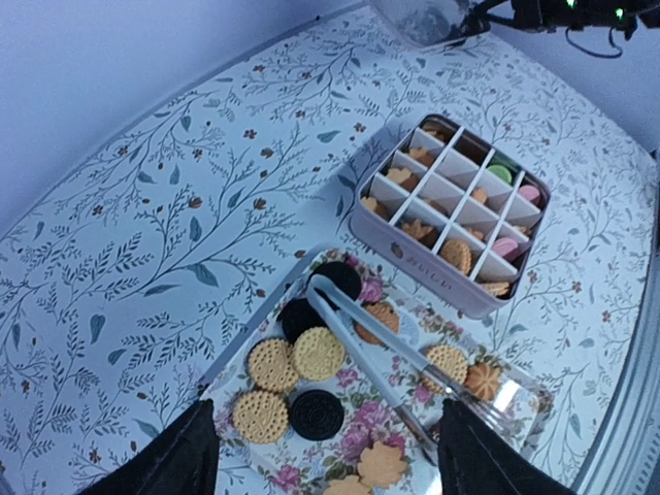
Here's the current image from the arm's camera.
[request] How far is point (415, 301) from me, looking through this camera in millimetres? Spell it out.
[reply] three hundred twenty-seven millimetres
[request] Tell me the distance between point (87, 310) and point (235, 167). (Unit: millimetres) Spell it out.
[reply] two hundred thirty-five millimetres
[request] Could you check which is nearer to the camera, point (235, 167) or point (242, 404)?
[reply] point (242, 404)
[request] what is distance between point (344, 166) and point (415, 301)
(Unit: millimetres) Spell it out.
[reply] one hundred eighty-one millimetres
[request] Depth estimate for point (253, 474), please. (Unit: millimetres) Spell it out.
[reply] two hundred fifty-seven millimetres
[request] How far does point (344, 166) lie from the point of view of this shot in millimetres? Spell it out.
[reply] four hundred twelve millimetres
